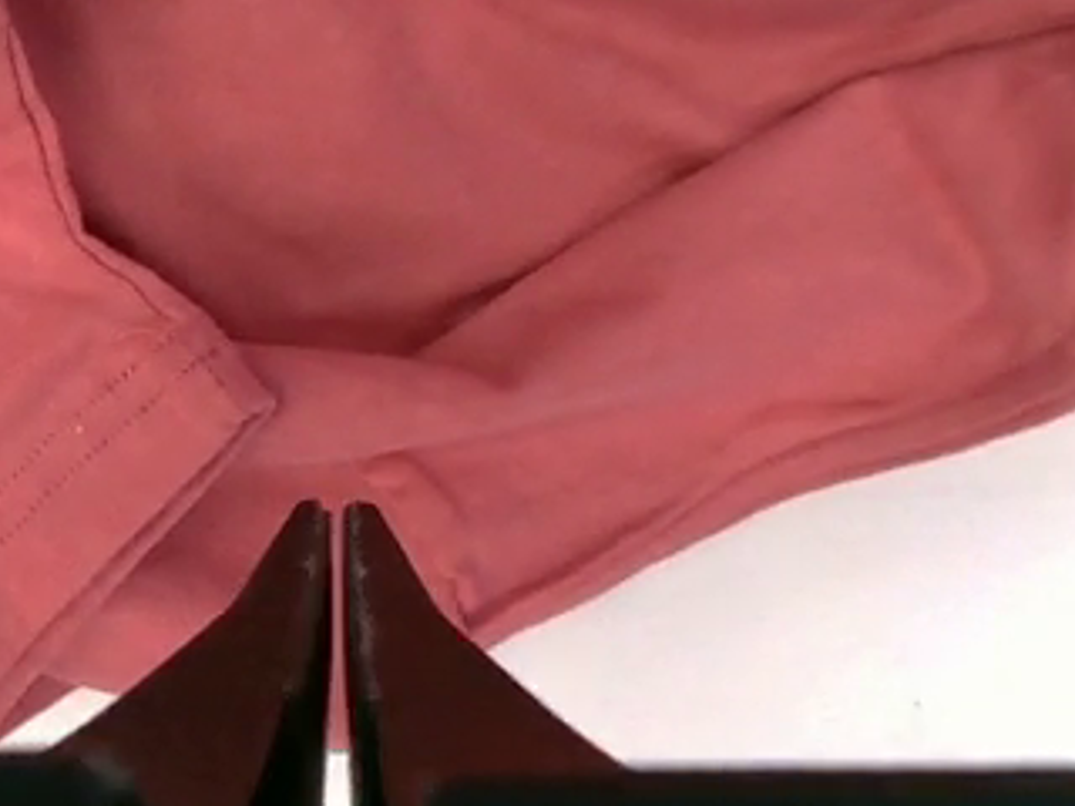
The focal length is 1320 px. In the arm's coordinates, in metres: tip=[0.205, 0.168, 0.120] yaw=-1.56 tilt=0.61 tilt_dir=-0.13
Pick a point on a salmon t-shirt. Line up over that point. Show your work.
Salmon t-shirt: at (569, 68)
Where the gripper would land: (292, 340)
Gap right in the picture ≈ 0.051 m
Gap up in the picture ≈ 0.046 m
Picture right, in the arm's axes = (cos(yaw), sin(yaw)) = (cos(-1.56), sin(-1.56)) = (0.011, -1.000)
Picture up, in the arm's axes = (-sin(yaw), cos(yaw)) = (1.000, 0.011)
Move = gap right × picture right + gap up × picture up = 0.051 × (0.011, -1.000) + 0.046 × (1.000, 0.011) = (0.047, -0.050) m
Target = tip + move = (0.205, 0.168) + (0.047, -0.050) = (0.252, 0.118) m
Distance to move = √(0.047² + (-0.050)²) = 0.069 m
Lined up before moving (within 0.02 m)? 0.069 ≥ 0.02, so no
